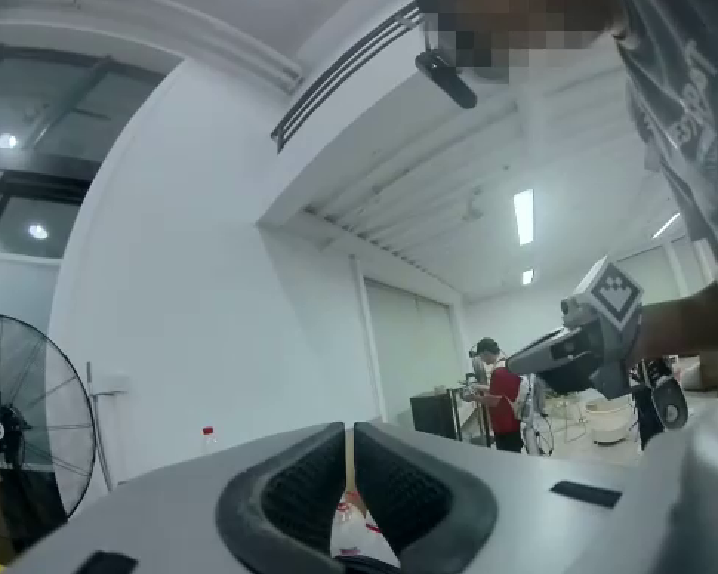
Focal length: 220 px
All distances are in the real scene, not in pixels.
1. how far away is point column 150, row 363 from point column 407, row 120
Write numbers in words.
one hundred eighty-six centimetres
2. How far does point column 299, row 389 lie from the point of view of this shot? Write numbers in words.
one hundred forty centimetres
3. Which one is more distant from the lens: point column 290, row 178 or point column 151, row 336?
point column 290, row 178
